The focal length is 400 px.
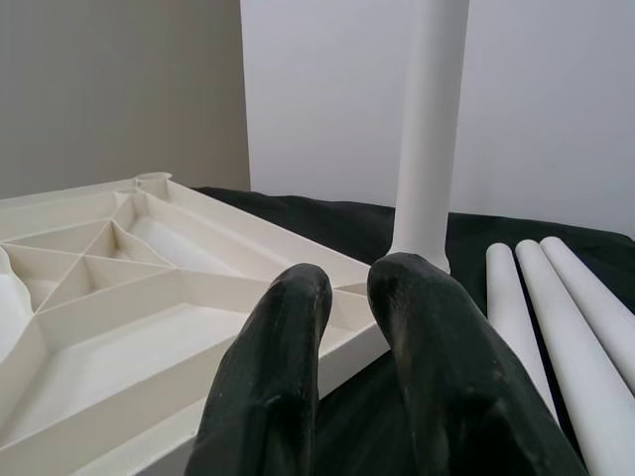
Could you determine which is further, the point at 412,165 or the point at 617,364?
the point at 412,165

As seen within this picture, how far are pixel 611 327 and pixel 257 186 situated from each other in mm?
548

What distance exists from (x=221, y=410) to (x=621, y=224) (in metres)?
0.565

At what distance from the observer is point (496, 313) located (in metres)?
0.286

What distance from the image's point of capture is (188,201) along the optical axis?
432 millimetres

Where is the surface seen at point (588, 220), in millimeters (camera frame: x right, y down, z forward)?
(332, -14, 492)

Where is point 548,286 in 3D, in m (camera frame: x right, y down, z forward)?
(0.167, 0.039, 0.292)

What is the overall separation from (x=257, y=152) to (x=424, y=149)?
42.9 cm

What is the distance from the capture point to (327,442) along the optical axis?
0.184m

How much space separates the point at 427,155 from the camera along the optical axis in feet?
0.963

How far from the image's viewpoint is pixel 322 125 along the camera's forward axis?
615 millimetres

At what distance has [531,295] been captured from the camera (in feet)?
0.984

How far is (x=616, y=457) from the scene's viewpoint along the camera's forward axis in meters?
0.152

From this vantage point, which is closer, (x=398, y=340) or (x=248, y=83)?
(x=398, y=340)

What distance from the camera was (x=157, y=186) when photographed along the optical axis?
460 millimetres

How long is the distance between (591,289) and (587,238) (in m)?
0.228

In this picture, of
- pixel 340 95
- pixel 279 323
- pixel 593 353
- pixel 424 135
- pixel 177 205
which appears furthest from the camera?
pixel 340 95

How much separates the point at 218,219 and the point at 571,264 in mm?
312

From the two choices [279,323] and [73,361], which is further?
[73,361]

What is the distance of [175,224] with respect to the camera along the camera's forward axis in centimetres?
42.0

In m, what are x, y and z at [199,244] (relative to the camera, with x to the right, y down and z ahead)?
(-0.112, 0.012, 0.382)

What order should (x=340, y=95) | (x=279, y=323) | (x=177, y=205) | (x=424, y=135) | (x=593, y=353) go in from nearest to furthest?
(x=279, y=323) → (x=593, y=353) → (x=424, y=135) → (x=177, y=205) → (x=340, y=95)

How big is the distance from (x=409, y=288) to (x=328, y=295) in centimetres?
2.2
